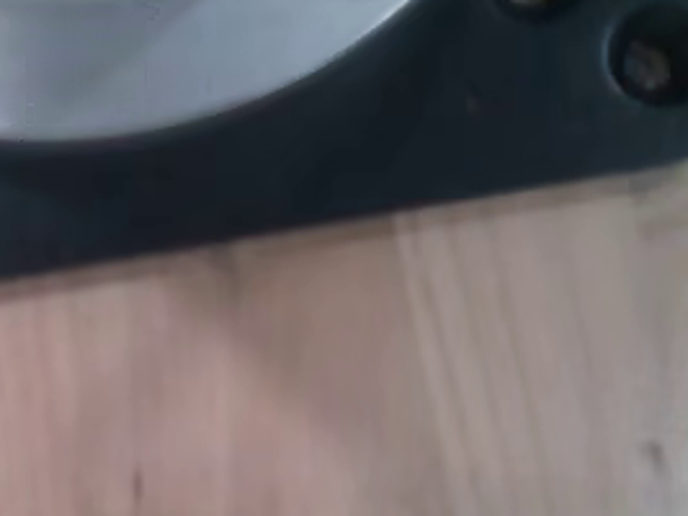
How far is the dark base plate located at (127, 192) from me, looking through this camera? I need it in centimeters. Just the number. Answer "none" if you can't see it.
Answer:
16.4
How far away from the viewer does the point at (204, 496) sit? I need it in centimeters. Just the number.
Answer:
18.1
